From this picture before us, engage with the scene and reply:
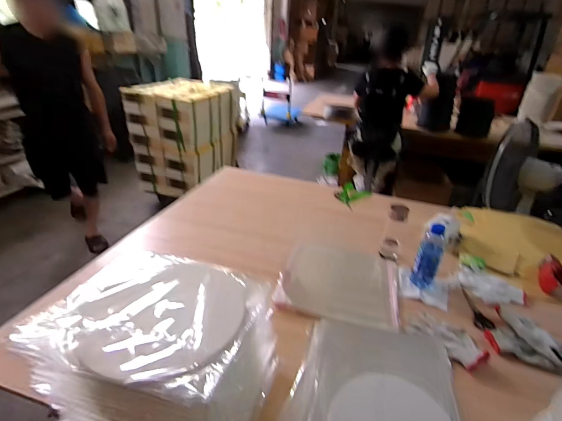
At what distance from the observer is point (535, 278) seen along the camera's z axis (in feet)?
3.218

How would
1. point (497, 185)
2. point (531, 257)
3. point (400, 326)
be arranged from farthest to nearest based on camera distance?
point (497, 185) > point (531, 257) > point (400, 326)

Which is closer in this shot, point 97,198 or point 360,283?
point 360,283

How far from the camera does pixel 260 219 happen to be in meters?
1.207

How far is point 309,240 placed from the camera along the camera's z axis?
3.591 feet

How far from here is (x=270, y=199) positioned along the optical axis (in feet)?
4.346

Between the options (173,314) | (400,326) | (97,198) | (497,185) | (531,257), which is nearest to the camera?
(173,314)

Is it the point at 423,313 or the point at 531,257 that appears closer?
the point at 423,313

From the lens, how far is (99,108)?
2.007 meters

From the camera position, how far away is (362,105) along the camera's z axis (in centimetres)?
213.5

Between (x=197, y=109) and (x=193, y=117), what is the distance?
0.207 feet

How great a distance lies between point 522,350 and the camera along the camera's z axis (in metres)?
0.729

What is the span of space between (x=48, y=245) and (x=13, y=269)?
0.227 metres

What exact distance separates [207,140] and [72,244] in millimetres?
1166

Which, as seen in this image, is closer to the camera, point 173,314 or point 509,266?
point 173,314

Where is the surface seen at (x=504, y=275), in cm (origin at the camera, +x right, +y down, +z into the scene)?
(74.1, 21.7, 100.5)

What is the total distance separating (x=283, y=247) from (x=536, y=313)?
33.38 inches

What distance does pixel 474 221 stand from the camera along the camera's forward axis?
1.254 m

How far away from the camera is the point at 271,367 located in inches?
26.86

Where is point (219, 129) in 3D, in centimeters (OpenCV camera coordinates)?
(-48.2, -65.2, 258.7)

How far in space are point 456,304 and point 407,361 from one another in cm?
26.7

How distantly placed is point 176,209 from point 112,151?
3.931 ft

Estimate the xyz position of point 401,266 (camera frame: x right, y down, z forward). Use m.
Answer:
(0.402, 0.185, 1.036)
